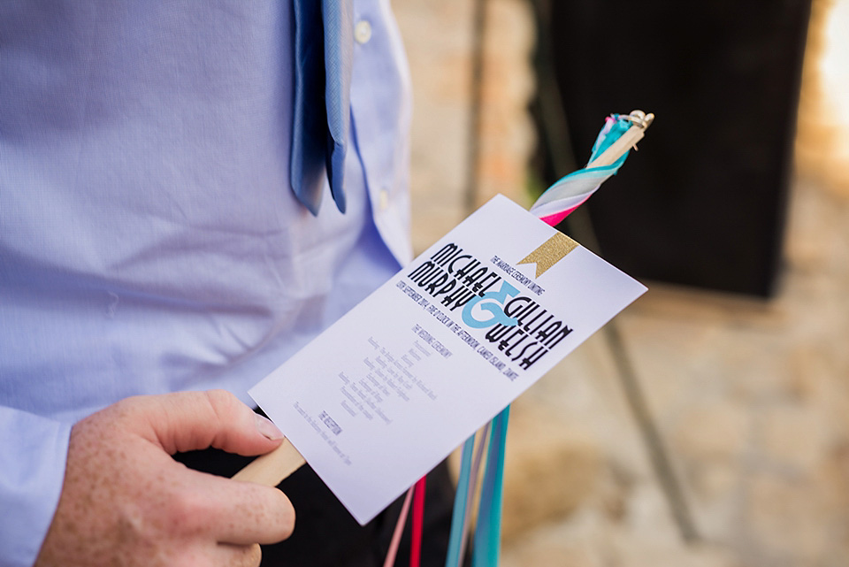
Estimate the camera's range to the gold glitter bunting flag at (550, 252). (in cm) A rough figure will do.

roughly 39cm

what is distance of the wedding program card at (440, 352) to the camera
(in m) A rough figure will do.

roughly 0.38m

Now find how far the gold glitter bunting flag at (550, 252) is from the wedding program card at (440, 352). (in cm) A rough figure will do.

roughly 6cm

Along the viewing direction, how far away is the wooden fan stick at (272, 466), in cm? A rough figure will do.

roughly 38cm

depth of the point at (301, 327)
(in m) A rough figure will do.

roughly 0.48m

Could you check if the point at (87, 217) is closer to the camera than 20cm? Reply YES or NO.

NO

